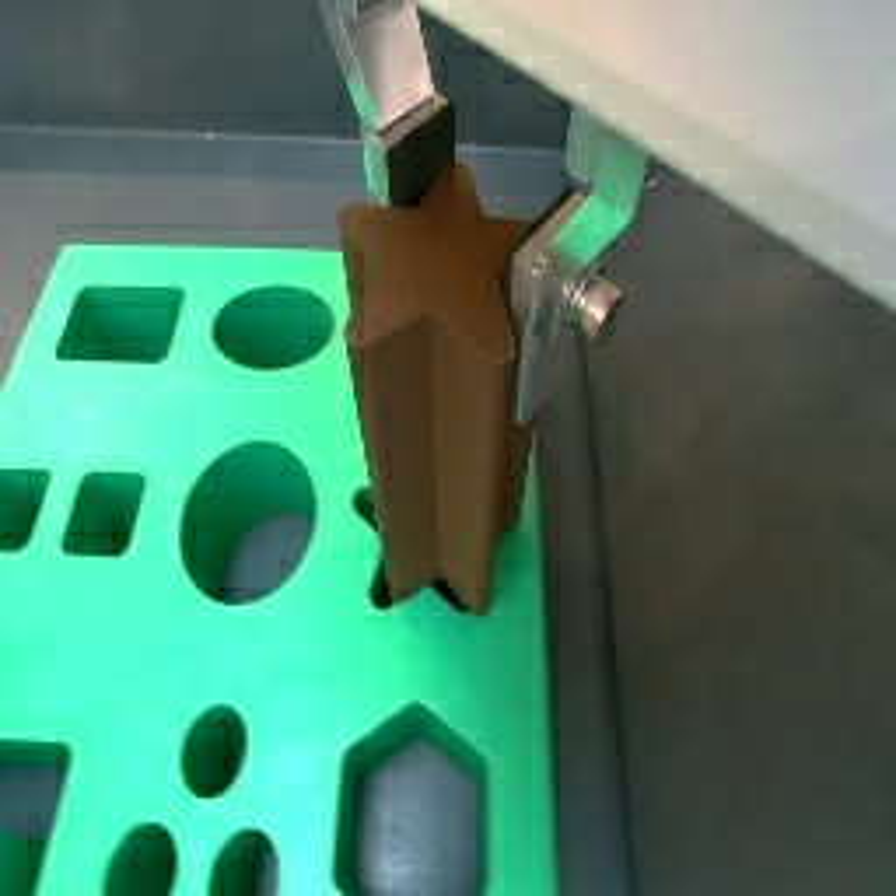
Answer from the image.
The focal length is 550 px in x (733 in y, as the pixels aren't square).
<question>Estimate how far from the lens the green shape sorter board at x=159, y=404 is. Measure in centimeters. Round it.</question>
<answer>23</answer>
